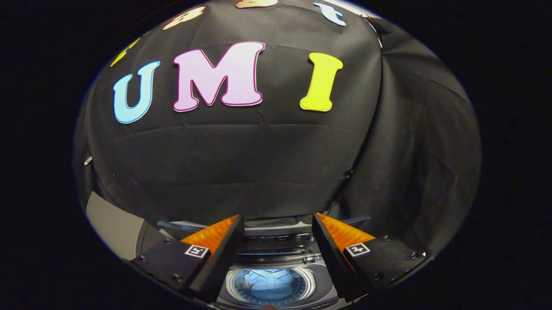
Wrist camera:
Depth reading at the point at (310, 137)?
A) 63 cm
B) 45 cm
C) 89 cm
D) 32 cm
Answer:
A)
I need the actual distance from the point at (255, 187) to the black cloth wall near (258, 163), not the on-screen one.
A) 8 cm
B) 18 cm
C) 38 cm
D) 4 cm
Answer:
B)
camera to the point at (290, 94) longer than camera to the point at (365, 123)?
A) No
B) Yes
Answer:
A)
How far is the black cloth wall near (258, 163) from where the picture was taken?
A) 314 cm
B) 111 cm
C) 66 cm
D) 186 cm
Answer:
C)
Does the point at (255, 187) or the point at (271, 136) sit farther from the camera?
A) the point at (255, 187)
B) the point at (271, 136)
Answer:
A)
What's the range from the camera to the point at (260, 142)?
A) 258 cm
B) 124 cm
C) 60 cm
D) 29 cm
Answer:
C)
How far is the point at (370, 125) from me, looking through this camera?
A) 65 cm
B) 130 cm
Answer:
A)
